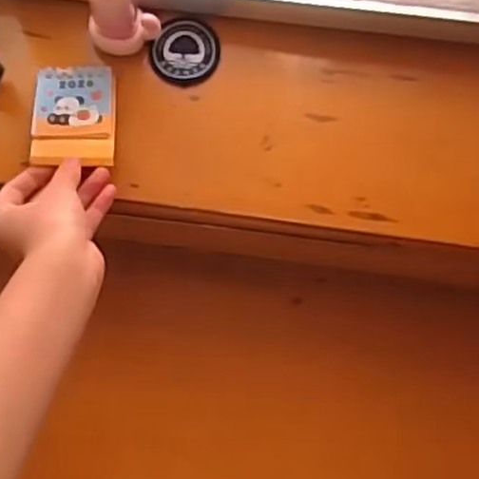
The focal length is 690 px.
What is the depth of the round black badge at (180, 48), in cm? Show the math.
Endpoints: (149, 52), (221, 52)
True size ≈ 6.0 cm
Size in pixels = 221 − 149 = 72 px
Distance from the camera = focal length × true size ÷ size in pixels = 690 × 6.0 ÷ 72 = 57.5 cm
